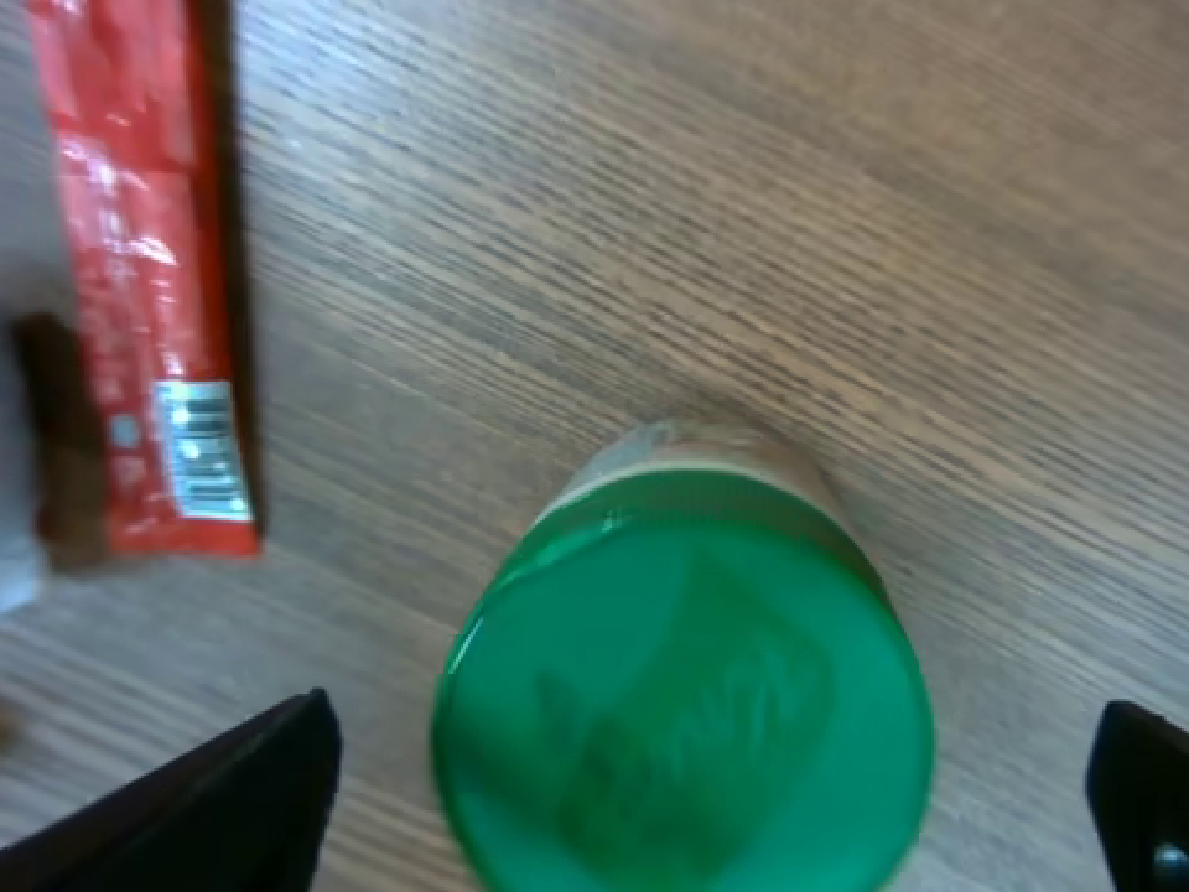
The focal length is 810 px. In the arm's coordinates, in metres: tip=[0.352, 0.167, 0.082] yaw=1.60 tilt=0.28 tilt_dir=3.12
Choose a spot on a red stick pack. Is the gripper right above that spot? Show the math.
Red stick pack: pixel (117, 45)
Going straight down, the gripper lands at: (711, 731)
Gap right in the image ≈ -0.116 m
Gap up in the image ≈ 0.101 m
Image right, in the arm's axes = (cos(yaw), sin(yaw)) = (cos(1.60), sin(1.60)) = (-0.029, 1.000)
Image up, in the arm's axes = (-sin(yaw), cos(yaw)) = (-1.000, -0.029)
Move = gap right * image right + gap up * image up = -0.116 * (-0.029, 1.000) + 0.101 * (-1.000, -0.029) = (-0.098, -0.119) m
Target = tip + move = (0.352, 0.167) + (-0.098, -0.119) = (0.254, 0.048) m
Distance to move = sqrt((-0.098)^2 + (-0.119)^2) = 0.154 m
Lined up (within 0.02 m)? 0.154 >= 0.02, so no
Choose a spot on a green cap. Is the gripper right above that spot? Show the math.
Green cap: pixel (684, 729)
Going straight down, the gripper lands at: (711, 731)
Gap right in the image ≈ -0.003 m
Gap up in the image ≈ 0.000 m
Image right, in the arm's axes = (cos(yaw), sin(yaw)) = (cos(1.60), sin(1.60)) = (-0.029, 1.000)
Image up, in the arm's axes = (-sin(yaw), cos(yaw)) = (-1.000, -0.029)
Move = gap right * image right + gap up * image up = -0.003 * (-0.029, 1.000) + 0.000 * (-1.000, -0.029) = (0.000, -0.003) m
Target = tip + move = (0.352, 0.167) + (0.000, -0.003) = (0.352, 0.164) m
Distance to move = sqrt(0.000^2 + (-0.003)^2) = 0.003 m
Lined up (within 0.02 m)? 0.003 < 0.02, so yes
